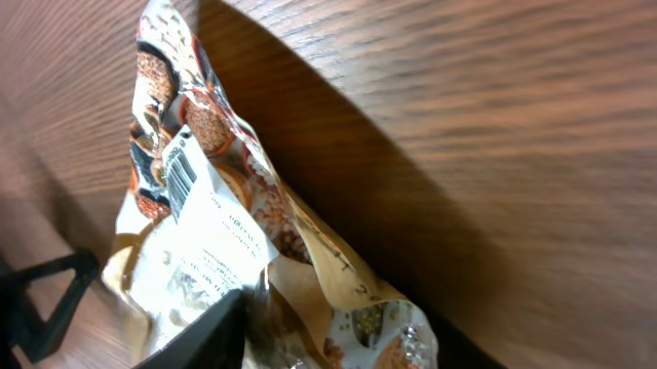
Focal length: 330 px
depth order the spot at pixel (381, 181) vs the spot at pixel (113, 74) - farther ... the spot at pixel (113, 74)
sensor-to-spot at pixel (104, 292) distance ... 0.24 meters
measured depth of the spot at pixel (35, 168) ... 0.21 meters
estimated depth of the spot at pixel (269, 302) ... 0.08 meters
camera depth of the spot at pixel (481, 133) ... 0.07 meters
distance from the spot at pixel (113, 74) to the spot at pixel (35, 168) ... 0.14 meters
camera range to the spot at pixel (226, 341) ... 0.07 meters
